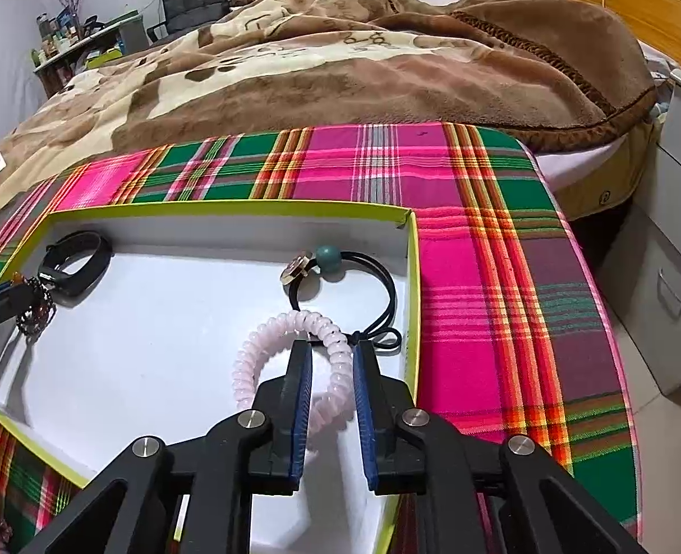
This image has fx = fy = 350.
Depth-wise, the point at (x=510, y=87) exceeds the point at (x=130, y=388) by 12 inches.
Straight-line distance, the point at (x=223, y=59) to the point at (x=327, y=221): 30 inches.
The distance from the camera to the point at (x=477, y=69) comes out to 20 inches.
